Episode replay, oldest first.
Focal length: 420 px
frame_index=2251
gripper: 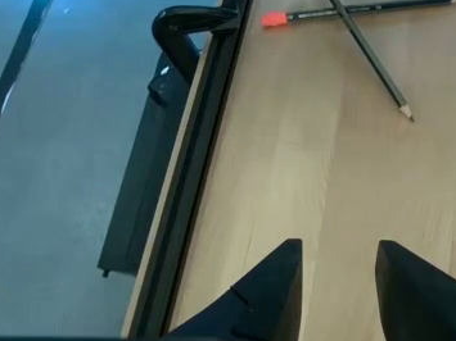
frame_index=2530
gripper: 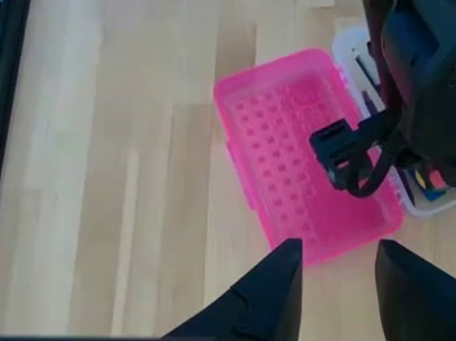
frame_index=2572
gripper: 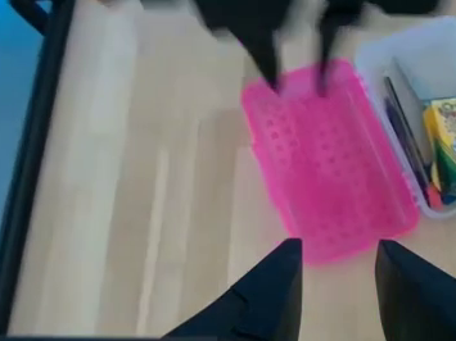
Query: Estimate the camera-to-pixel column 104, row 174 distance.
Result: 20.8 inches
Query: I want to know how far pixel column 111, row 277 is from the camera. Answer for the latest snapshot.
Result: 19.1 inches
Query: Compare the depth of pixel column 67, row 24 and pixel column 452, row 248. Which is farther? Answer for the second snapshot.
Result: Pixel column 67, row 24
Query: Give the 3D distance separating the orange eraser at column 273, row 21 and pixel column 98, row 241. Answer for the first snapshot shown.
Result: 44.8 inches
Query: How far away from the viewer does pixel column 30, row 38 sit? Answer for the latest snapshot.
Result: 70.5 inches
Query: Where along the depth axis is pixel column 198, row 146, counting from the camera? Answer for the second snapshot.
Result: 18.9 inches
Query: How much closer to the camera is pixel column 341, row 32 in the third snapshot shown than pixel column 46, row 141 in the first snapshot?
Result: 52.2 inches
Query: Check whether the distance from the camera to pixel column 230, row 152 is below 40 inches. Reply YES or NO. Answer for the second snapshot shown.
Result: YES
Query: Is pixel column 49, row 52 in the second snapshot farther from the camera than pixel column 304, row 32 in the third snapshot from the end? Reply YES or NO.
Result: YES
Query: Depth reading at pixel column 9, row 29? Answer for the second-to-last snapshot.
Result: 21.9 inches
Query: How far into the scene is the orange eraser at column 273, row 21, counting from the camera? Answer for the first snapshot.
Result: 15.0 inches
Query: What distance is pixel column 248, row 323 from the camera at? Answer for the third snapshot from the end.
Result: 2.5 inches
